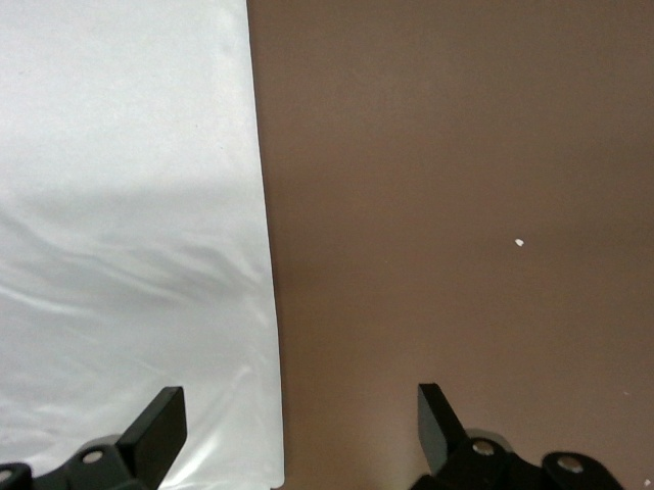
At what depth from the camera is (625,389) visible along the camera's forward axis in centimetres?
55.4

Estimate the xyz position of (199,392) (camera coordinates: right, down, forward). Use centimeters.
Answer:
(-16.5, 18.6, 50.1)

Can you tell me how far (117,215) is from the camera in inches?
17.07

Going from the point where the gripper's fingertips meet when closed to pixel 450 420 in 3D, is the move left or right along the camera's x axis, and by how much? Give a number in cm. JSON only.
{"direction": "right", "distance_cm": 4.8}

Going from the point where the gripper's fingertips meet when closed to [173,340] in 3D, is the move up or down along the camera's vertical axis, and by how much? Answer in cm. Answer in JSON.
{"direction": "down", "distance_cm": 5.5}

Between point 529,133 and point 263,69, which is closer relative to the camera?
point 263,69

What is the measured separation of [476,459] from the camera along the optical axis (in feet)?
0.327

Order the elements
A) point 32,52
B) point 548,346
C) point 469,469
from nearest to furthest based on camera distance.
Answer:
1. point 469,469
2. point 32,52
3. point 548,346

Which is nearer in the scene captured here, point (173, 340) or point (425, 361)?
point (173, 340)

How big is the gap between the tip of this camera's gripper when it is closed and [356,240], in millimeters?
311

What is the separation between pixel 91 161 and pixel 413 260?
1.228 ft

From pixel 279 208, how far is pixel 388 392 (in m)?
0.284

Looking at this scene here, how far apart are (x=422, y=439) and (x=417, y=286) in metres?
0.354

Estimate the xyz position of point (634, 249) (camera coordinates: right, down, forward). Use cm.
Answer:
(38.5, 0.4, 49.5)

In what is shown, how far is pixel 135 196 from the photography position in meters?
0.429

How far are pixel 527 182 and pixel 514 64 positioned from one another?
0.131 m

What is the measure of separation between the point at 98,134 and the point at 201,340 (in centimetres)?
25.8

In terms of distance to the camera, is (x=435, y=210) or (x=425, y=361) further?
(x=425, y=361)

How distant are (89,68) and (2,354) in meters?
0.351

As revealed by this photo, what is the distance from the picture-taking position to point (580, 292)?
50.6cm

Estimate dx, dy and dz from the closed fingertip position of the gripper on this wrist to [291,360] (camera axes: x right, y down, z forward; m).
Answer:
(-0.037, 0.085, 0.338)

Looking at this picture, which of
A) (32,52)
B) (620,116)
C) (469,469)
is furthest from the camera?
(620,116)

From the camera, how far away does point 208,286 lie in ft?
1.521

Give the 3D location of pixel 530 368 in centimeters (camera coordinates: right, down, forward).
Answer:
(27.3, 16.5, 53.2)

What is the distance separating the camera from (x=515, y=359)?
0.527m

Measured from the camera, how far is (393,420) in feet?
1.766

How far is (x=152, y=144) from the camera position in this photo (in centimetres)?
41.6
